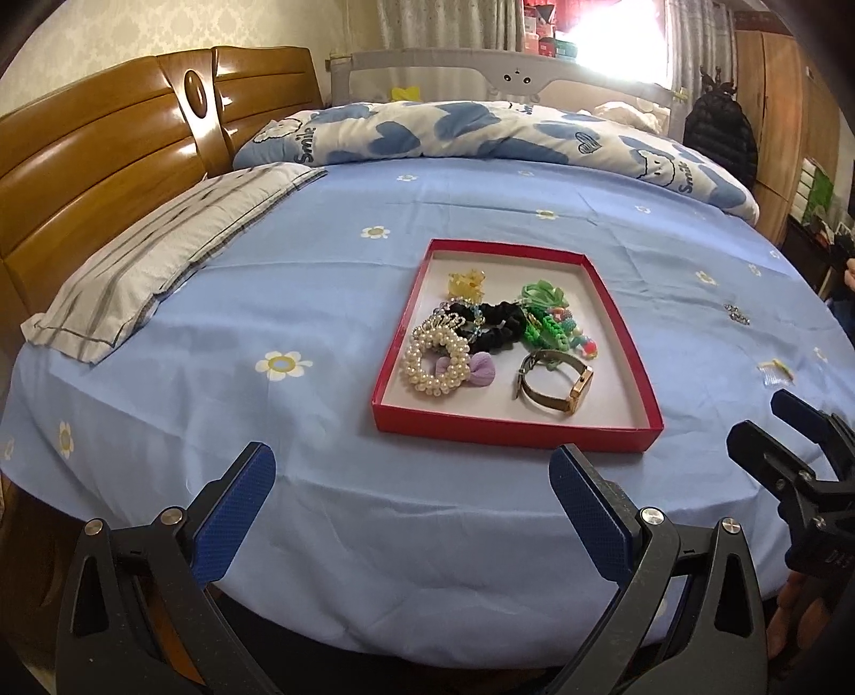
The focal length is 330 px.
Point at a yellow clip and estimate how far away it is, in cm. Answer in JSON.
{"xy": [468, 283], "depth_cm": 33.4}
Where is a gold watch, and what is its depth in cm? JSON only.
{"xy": [564, 381], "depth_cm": 25.7}
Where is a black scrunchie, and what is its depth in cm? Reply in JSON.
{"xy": [498, 321], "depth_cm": 30.5}
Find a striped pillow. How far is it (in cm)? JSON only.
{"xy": [161, 261], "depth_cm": 39.7}
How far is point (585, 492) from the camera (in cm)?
8.0
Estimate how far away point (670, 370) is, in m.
0.258
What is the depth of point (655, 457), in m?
0.192
